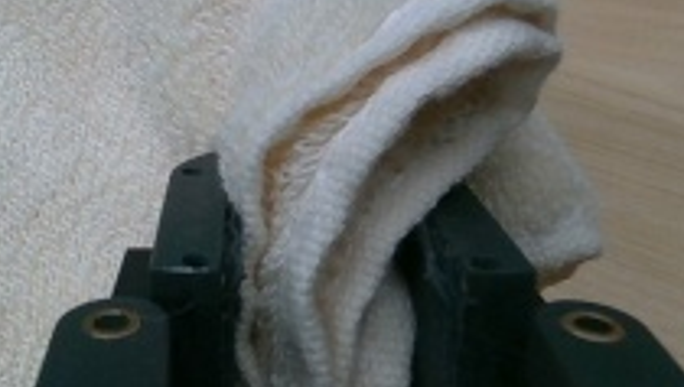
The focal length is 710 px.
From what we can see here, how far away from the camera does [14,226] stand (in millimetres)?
103

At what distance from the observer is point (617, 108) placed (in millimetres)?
252

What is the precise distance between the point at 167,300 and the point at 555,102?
0.690 feet

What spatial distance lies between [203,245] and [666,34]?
9.51 inches

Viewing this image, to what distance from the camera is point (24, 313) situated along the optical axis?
9.8 centimetres

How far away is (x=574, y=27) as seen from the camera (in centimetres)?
27.7

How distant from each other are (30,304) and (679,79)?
23.0 centimetres

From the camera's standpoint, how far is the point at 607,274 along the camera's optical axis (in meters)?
0.22

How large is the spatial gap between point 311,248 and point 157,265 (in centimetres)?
1.6

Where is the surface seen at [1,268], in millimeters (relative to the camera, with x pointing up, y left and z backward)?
(-11, 51, -101)

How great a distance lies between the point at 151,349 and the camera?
2.52 inches

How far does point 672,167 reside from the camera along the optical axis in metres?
0.24

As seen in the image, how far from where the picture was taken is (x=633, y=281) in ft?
0.71

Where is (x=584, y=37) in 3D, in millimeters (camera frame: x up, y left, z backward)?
(58, -88, -273)

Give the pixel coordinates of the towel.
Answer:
(47, 69)
